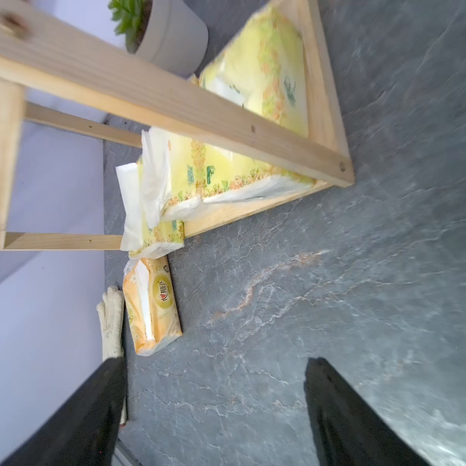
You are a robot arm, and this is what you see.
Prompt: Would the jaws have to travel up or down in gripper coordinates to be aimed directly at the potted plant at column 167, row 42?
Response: up

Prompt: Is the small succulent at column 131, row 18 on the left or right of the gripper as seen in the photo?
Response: left

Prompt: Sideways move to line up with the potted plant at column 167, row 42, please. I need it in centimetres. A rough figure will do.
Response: left by 6

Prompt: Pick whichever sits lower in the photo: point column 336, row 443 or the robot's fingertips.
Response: point column 336, row 443

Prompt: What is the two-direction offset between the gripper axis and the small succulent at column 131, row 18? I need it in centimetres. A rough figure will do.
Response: left by 10, then up by 16

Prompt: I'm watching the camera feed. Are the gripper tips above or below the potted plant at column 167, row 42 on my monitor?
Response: below

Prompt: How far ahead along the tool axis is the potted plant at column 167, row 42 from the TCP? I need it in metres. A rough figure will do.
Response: 0.32

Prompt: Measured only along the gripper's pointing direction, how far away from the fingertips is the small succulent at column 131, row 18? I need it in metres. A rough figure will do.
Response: 0.33

